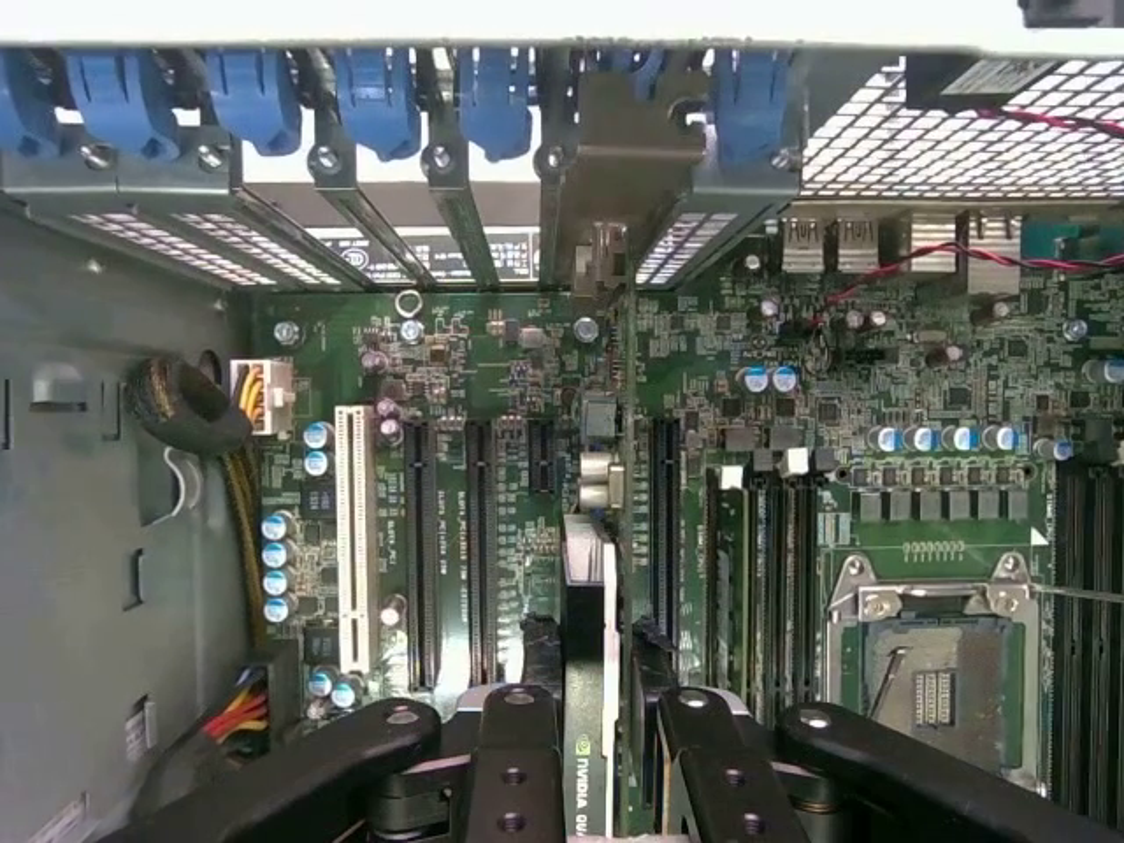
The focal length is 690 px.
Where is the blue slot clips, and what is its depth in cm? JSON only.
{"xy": [378, 90], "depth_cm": 10.8}
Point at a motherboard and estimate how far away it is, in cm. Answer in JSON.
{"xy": [843, 387], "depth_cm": 23.6}
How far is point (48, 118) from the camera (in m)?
0.115
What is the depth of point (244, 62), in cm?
10.6
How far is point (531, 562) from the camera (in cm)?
23.4
